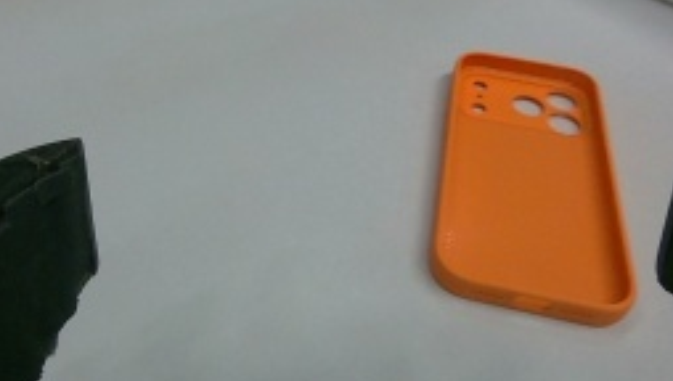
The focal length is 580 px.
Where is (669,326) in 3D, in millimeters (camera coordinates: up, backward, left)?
(-50, -218, -122)

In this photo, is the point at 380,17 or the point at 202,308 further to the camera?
the point at 380,17

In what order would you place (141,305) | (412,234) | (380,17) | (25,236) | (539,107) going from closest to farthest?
(25,236) → (141,305) → (412,234) → (539,107) → (380,17)

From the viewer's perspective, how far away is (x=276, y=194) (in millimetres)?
249

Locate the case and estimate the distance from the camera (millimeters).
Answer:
(533, 183), 263 millimeters

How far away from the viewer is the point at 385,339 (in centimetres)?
20.6

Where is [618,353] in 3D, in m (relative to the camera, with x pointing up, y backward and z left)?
(-0.057, -0.209, -0.099)

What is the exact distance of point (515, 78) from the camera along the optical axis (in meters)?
0.318

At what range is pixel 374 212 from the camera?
24.6 cm

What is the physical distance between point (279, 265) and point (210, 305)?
0.030 meters

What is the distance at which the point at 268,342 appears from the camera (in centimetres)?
20.2

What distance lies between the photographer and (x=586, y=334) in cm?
21.3

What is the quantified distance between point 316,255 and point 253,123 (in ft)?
0.281

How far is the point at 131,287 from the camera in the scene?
0.697ft

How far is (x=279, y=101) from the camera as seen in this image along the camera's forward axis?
0.294 meters

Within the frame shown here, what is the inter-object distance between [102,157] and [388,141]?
0.437 feet

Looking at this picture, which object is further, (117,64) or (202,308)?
(117,64)

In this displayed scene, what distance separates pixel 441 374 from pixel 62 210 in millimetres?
153
